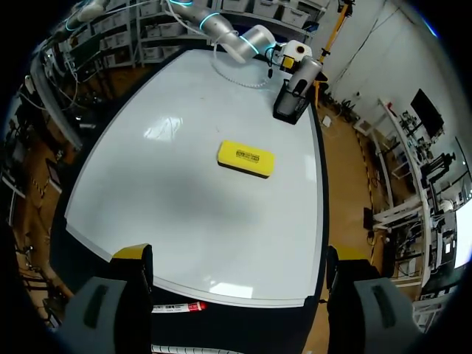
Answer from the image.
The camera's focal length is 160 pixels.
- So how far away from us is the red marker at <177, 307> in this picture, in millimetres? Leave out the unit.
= 180
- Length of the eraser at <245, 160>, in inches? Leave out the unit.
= 4.4
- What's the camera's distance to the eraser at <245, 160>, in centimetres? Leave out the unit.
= 29.5
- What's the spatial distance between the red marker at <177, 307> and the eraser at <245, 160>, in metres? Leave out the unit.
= 0.299
